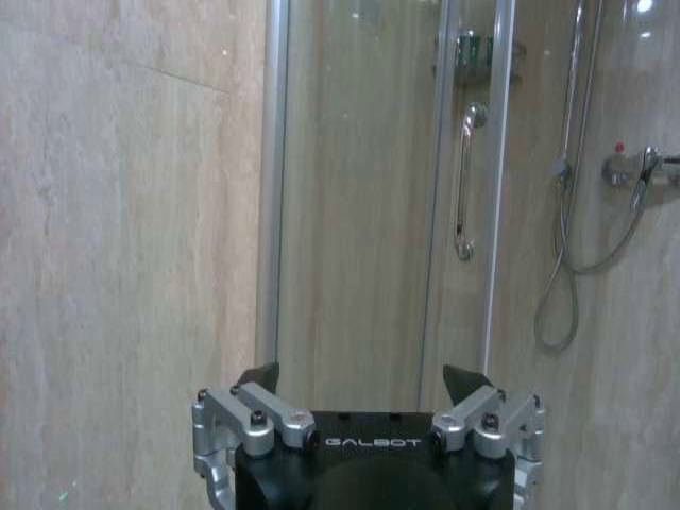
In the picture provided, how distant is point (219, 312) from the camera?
67.6cm

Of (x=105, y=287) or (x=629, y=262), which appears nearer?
(x=105, y=287)

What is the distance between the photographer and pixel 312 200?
673mm

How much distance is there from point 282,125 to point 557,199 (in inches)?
35.09

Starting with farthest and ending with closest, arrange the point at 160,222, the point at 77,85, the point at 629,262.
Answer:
the point at 629,262
the point at 160,222
the point at 77,85

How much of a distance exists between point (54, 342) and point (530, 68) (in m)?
1.331

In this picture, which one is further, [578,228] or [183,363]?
[578,228]

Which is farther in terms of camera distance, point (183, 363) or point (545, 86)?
point (545, 86)

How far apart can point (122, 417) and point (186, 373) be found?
109mm

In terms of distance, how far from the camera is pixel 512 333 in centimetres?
118.7

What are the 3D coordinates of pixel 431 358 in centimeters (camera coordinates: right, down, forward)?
(12.3, 10.7, 49.5)

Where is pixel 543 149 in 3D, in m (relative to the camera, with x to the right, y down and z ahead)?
(0.640, -0.266, 1.115)

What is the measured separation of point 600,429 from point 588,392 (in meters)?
0.084

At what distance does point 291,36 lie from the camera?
0.697m

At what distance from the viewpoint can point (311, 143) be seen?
2.279 feet

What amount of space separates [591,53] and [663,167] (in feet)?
1.036

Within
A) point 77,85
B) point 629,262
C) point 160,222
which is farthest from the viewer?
point 629,262

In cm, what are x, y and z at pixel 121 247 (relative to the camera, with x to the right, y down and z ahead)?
(-35.6, -1.4, 54.5)

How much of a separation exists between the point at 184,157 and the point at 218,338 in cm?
26.5

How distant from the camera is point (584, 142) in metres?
1.041

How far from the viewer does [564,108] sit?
1.070 meters

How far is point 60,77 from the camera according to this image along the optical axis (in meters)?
0.472

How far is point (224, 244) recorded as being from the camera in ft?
2.199
